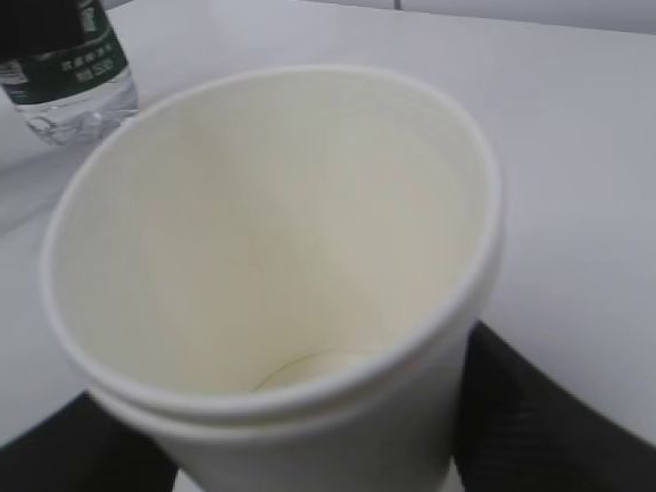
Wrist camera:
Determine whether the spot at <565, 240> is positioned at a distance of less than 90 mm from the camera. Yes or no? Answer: No
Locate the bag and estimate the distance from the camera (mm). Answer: Not in view
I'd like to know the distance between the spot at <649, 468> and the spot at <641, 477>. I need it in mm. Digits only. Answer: 2
